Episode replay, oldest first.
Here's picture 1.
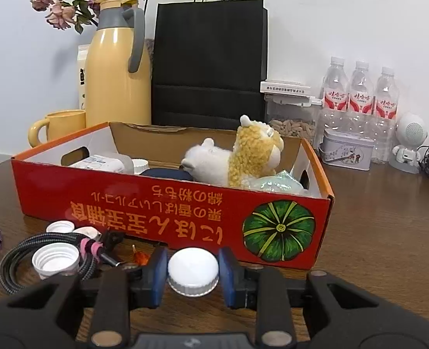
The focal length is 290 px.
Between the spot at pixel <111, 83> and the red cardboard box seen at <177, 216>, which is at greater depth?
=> spot at pixel <111, 83>
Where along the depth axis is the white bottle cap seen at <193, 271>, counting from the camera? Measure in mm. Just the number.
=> 116
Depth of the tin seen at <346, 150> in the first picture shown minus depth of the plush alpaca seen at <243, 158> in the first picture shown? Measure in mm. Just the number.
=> 210
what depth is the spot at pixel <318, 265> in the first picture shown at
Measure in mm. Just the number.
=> 246
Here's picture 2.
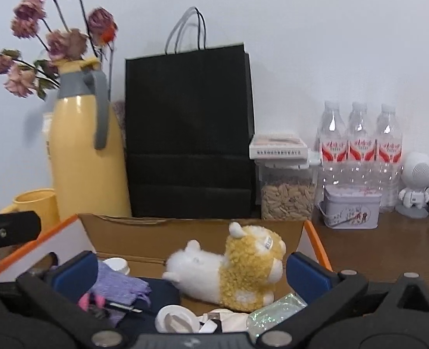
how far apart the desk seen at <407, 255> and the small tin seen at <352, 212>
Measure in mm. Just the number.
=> 132
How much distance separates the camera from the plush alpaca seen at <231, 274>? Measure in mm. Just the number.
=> 258
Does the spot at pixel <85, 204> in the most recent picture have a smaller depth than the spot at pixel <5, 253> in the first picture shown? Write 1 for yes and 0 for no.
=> 0
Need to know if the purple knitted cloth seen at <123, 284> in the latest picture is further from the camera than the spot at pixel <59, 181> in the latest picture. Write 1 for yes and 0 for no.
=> 0
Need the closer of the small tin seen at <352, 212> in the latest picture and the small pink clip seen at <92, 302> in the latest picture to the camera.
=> small pink clip
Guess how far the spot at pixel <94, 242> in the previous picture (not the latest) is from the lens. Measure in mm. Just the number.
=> 214
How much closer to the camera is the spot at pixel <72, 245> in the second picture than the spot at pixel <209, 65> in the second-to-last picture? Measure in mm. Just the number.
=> 232
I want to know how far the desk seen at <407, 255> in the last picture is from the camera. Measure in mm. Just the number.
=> 367
